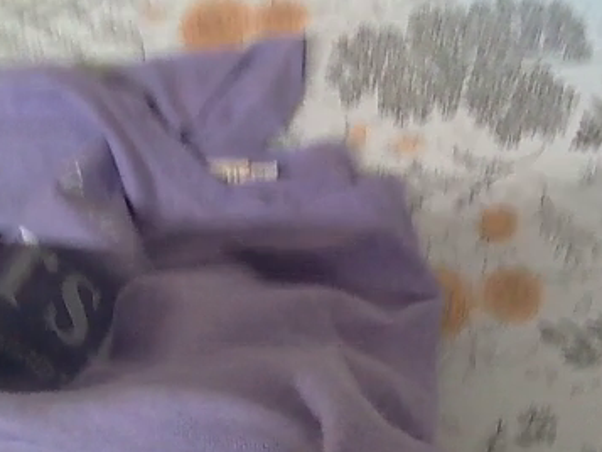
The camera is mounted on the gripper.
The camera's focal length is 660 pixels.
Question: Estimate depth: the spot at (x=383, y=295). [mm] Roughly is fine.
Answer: 314

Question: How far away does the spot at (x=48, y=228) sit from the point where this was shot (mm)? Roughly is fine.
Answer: 314

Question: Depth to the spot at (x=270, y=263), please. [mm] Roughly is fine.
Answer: 326

